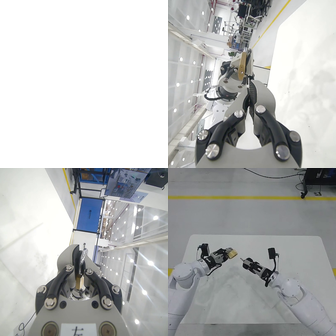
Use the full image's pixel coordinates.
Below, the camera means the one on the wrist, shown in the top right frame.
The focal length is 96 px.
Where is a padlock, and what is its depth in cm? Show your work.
Location: (242, 66)
Opposite edges: (240, 80), (243, 52)
Apparent span = √((243 - 240)² + (80 - 52)²) = 28 px
Real span ≈ 5.4 cm
Depth = focal length · real span / apparent span = 96 · 5.4 / 28 = 18.5 cm
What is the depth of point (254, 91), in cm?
11.2
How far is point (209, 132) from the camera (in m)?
0.073
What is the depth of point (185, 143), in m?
4.187
